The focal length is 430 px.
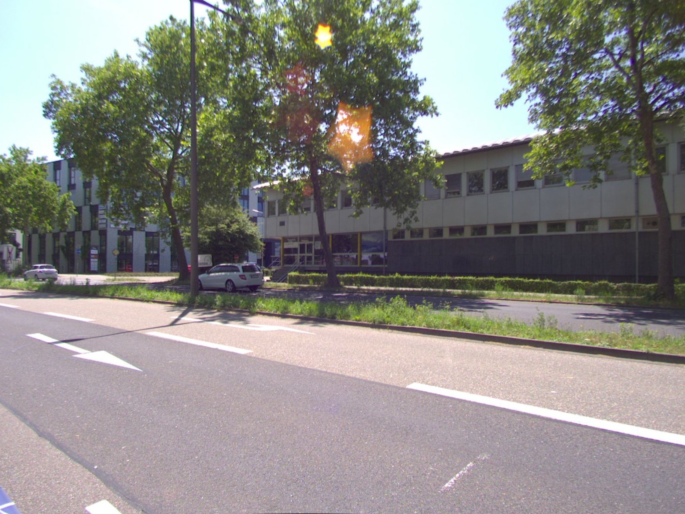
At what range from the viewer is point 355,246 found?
38.3 metres

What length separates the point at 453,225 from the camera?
1145 inches

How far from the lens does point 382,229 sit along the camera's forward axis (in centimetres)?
3240

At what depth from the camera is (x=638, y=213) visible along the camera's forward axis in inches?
907

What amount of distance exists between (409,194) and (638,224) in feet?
40.9

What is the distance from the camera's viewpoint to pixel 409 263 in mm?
31602

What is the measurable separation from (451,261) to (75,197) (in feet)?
199

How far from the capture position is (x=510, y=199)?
26.9 metres

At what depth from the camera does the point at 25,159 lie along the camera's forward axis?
55322 millimetres

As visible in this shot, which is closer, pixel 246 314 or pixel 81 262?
pixel 246 314

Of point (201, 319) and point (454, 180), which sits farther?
point (454, 180)

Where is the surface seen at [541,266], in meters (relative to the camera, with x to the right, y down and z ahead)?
(11.69, 0.52, 26.25)

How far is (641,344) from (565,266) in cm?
2000

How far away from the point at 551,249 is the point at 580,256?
4.94 feet

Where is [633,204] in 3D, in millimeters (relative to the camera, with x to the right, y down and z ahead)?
(14892, -2634, 23191)

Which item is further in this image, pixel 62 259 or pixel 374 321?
pixel 62 259

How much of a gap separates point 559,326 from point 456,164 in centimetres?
2239

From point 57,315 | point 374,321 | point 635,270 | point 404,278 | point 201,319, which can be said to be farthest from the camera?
point 404,278

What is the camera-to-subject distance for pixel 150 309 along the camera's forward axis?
13857 millimetres

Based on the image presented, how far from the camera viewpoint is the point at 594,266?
24627 millimetres

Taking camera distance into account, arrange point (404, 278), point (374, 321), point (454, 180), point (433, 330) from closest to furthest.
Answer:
point (433, 330) < point (374, 321) < point (454, 180) < point (404, 278)

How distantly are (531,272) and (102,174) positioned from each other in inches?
1157

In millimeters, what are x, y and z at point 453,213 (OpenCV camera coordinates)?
(7342, -2804, 29092)
